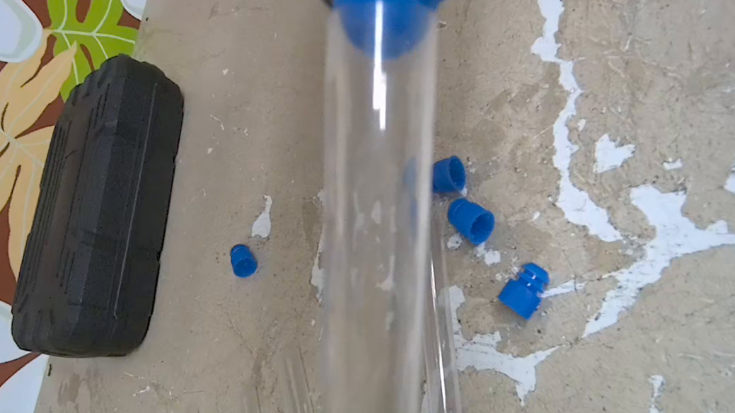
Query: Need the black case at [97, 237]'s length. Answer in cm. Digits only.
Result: 24.0
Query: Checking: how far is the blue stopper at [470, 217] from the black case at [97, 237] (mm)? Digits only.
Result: 298
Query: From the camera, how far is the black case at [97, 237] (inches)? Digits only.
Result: 14.7
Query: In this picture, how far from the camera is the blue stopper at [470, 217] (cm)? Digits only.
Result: 22.4
